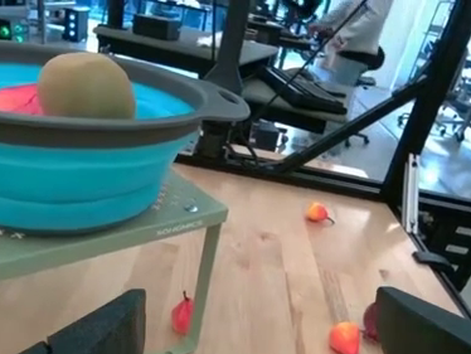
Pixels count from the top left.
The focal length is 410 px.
Question: How far away from the viewer does the bowl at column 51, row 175 sit in millimetres?
Answer: about 195 mm

Question: Gripper-to-tan-green oval fruit alignment offset, please. Give it in millimetres.
Answer: 83 mm to the left and 53 mm up

Question: Test item: indicate whether the bowl is located left or right of the gripper.
Answer: left

Question: Where is the bowl vertically relative to where my hand is pointing, in the wrist camera image in millimetres?
Answer: 14 mm up

